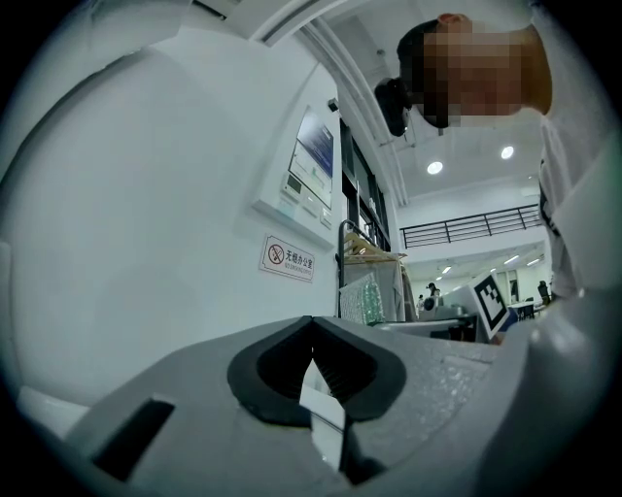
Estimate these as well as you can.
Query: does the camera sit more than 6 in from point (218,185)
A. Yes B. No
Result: A
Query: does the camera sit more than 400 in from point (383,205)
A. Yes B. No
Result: B
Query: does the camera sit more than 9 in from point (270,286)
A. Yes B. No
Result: A
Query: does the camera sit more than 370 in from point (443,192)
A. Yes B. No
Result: B
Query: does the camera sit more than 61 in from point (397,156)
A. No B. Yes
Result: B
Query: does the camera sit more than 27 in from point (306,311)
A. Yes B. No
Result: B
